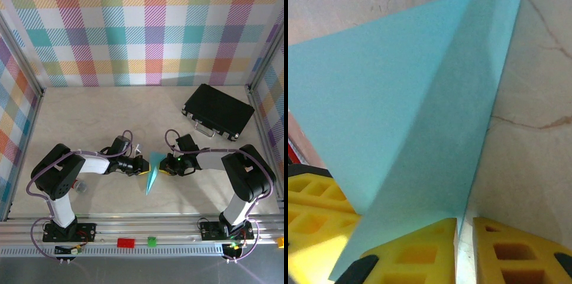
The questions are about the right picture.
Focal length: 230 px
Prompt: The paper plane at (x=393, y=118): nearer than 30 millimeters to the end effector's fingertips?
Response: nope

